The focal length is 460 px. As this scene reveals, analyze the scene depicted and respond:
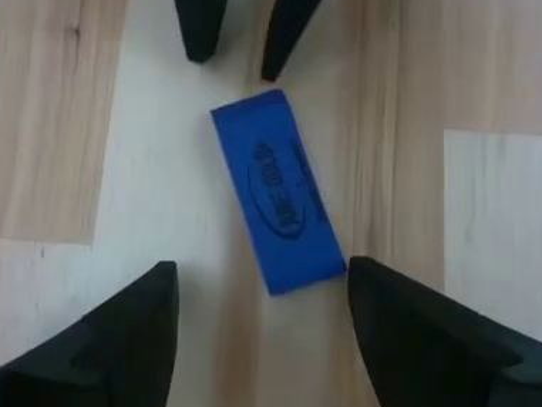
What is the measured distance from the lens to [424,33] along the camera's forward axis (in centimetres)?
12.8

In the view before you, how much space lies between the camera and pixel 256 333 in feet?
0.36

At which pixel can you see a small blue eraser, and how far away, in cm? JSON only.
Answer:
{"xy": [279, 194], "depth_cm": 11.2}

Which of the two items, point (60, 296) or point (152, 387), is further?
point (60, 296)

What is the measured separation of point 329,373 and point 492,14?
103mm

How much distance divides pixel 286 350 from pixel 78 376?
0.211 ft

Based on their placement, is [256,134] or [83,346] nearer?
[83,346]

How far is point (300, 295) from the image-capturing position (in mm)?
113

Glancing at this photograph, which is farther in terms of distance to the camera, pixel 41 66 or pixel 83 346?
pixel 41 66

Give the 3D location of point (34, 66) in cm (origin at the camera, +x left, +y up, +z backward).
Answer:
(6.6, 3.8, -12.2)

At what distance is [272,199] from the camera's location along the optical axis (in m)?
0.11

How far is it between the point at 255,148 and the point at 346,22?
4.5 centimetres

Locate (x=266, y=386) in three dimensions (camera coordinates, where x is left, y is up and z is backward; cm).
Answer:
(0.1, -4.3, -10.9)

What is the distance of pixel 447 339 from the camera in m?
0.07

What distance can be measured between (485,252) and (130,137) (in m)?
0.09

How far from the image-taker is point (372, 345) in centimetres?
9.5

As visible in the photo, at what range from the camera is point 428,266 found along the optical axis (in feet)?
0.38

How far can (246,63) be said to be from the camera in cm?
12.4
